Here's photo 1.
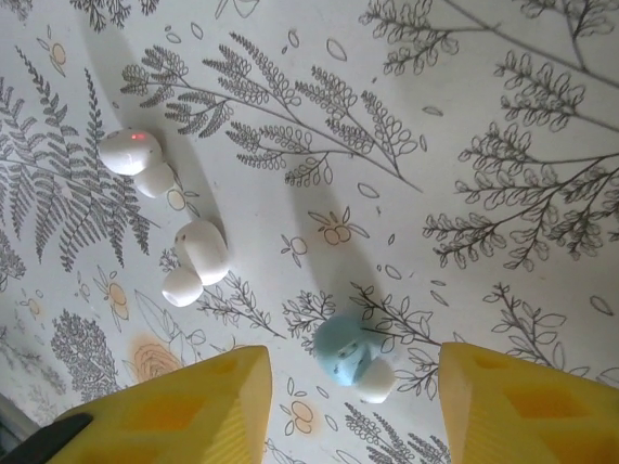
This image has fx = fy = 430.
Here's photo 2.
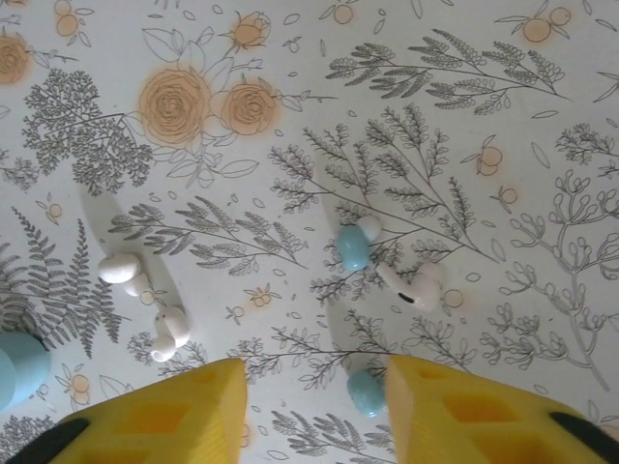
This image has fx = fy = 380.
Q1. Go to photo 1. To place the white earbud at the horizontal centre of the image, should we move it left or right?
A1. Right

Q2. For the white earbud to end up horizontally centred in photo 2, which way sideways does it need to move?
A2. Right

